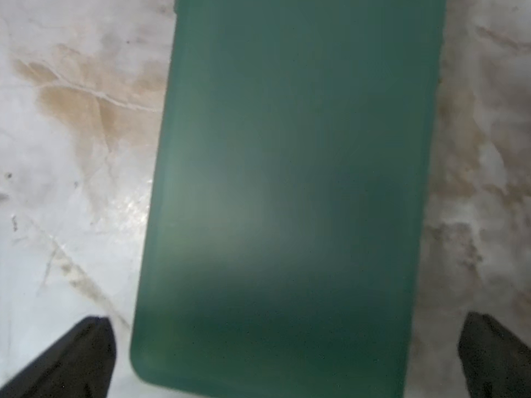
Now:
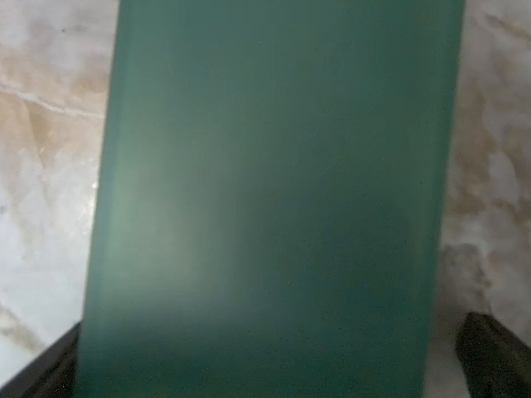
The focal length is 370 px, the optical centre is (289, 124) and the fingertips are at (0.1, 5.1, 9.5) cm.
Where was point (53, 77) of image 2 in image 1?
[118, 78]
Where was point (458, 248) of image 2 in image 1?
[452, 226]
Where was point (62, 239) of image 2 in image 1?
[122, 209]
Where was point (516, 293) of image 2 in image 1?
[506, 268]
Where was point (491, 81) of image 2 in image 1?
[481, 82]
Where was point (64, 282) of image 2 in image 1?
[123, 244]
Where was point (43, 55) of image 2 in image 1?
[112, 61]
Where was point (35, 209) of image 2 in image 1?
[102, 184]
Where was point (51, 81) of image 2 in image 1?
[117, 81]
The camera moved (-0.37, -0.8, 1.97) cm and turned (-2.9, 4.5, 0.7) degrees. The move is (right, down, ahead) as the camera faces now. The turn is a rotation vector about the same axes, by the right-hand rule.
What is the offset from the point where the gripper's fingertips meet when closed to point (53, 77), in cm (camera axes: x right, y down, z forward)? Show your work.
In image 1: (118, 78)
Lens distortion: small
Without the rotation = (118, 78) rotated by (2.9, -4.5, -0.7) degrees = (79, 59)
Shift in x = 79 − 53 = 26 px
Pixels from centre = 79 − 289 = -210 px
Depth = (focal length × move right − pixels from centre × move ahead) / shift = (370 × (-0.37) − (-210) × 1.97) / 26 = (-136.9 − (-413.7)) / 26 = 276.8 / 26 = 10.6 cm
Right of the camera = (x − centre x) × depth / focal length = (53 − 289) × 10.6 / 370 = -6.8 cm
Down from the camera = (y − centre y) × depth / focal length = (77 − 124) × 10.6 / 370 = -1.3 cm
Offset = (right, down, depth) − fingertips = (-6.8, -1.3, 10.6) − (0.1, 5.1, 9.5) = (-6.9, -6.4, 1.1) cm
Is that point where the fingertips would close? no
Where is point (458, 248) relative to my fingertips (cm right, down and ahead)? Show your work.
In image 1: (452, 226)
Lens distortion: small
Without the rotation = (452, 226) rotated by (2.9, -4.5, -0.7) degrees = (418, 202)
Shift in y = 202 − 248 = -46 px
Pixels from centre = 202 − 124 = 78 px
Depth = (focal length × move down − pixels from centre × move ahead) / shift = (370 × (-0.8) − 78 × 1.97) / (-46) = (-296 − 153.66) / (-46) = -449.66 / (-46) = 9.8 cm
Right of the camera ≈ 4.5 cm
Down from the camera ≈ 3.0 cm
Offset = (right, down, depth) − fingertips = (4.5, 3.0, 9.8) − (0.1, 5.1, 9.5) = (4.4, -2.1, 0.3) cm
Is that point where the fingertips would close? maybe
